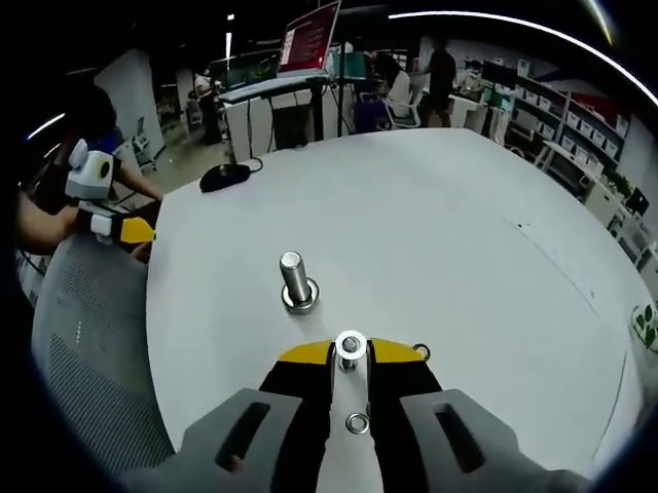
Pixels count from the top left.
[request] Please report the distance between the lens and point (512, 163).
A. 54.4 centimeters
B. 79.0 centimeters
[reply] A
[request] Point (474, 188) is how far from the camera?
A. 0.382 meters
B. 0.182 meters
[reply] A
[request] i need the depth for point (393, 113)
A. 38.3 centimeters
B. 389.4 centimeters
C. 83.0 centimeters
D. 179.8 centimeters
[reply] D
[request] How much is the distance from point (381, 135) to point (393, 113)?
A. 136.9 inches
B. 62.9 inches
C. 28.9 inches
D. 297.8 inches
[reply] B
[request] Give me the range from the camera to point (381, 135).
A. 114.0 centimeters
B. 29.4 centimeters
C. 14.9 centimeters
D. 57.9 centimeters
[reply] D
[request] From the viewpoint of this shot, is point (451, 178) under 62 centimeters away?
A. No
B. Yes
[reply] B
